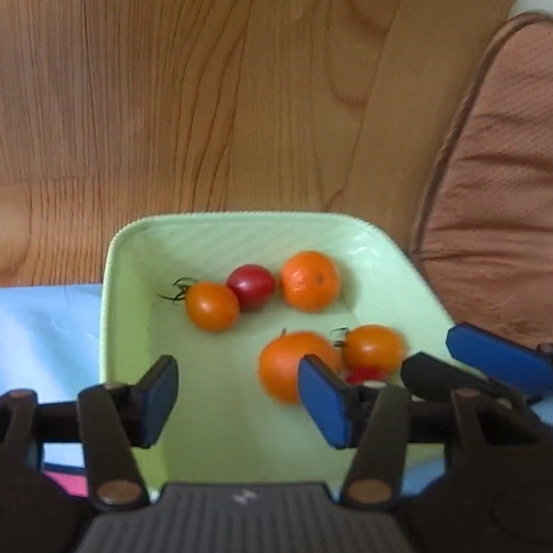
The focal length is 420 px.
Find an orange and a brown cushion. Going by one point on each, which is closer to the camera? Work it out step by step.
Orange: at (311, 279), depth ~ 25.0 cm
Brown cushion: at (551, 156), depth ~ 28.0 cm
Compare the depths: 25.0 < 28.0
Closer: orange
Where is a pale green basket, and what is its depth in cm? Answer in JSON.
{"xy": [226, 431], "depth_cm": 20.1}
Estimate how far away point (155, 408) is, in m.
0.11
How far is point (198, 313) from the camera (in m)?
0.23
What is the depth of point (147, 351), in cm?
22.3
